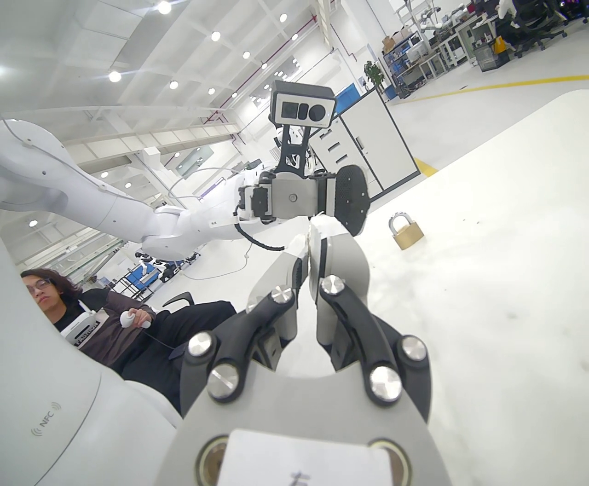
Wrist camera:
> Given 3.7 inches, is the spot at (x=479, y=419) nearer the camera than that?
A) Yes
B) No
B)
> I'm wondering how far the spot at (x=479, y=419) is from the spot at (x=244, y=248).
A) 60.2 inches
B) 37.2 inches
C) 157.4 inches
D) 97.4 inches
C)
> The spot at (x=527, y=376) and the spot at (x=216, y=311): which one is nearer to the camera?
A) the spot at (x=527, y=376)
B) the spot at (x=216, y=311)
A)
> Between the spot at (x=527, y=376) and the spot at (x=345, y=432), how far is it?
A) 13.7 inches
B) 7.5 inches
B)
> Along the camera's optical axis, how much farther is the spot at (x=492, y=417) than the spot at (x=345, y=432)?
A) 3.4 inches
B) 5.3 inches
A)
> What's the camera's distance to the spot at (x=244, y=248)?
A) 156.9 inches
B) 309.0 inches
A)
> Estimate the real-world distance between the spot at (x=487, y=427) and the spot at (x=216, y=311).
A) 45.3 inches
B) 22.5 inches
A)
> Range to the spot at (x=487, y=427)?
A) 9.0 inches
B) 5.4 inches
B)
